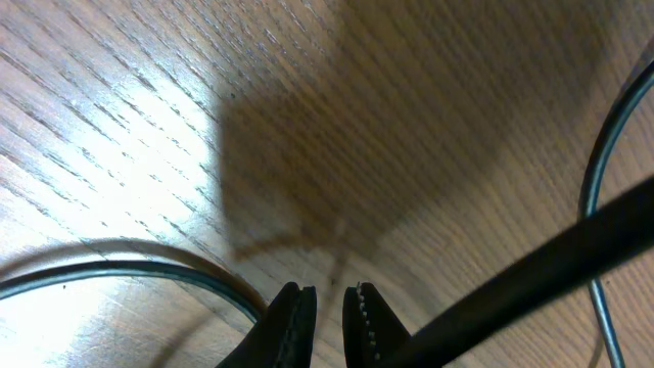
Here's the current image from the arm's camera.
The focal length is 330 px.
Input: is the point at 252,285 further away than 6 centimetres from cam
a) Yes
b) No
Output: a
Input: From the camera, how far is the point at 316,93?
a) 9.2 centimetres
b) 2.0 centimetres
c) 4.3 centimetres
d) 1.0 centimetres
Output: a
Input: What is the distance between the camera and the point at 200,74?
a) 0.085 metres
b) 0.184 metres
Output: a
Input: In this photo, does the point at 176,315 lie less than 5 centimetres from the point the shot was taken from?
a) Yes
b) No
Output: b
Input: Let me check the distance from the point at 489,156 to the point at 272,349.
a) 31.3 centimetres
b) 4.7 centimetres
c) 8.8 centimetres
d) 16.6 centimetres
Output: c
